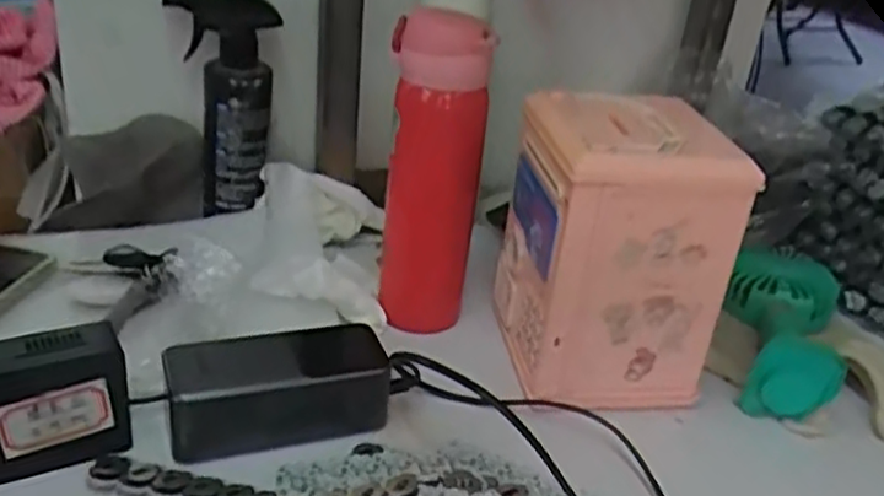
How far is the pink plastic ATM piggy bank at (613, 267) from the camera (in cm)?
57.0
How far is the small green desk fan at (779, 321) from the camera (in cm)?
62.7
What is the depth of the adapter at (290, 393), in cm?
51.1
